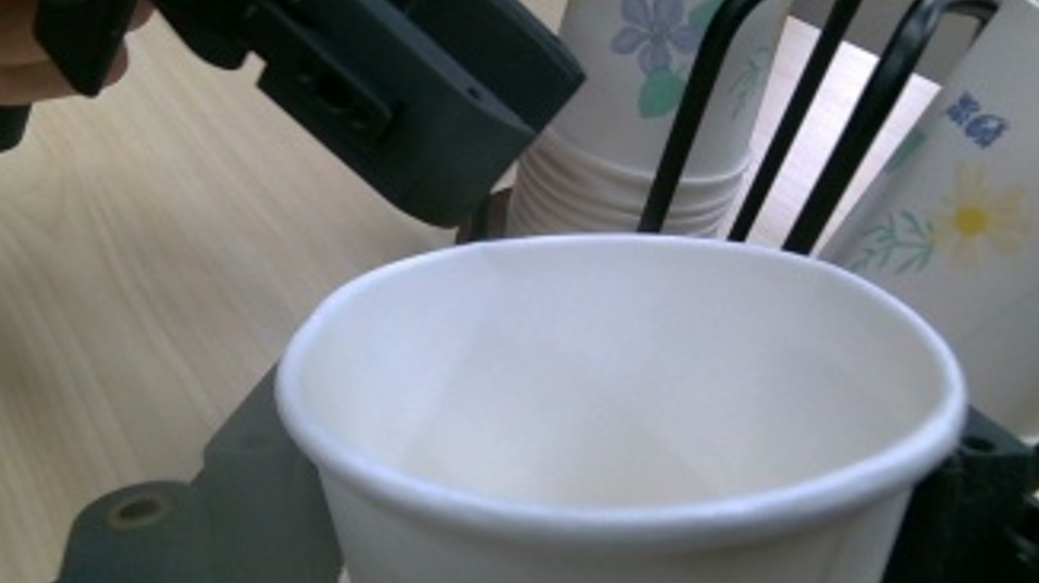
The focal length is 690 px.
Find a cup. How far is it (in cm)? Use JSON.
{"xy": [619, 425], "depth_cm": 11.1}
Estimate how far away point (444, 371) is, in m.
0.099
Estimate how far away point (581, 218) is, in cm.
21.1
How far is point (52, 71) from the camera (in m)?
0.169
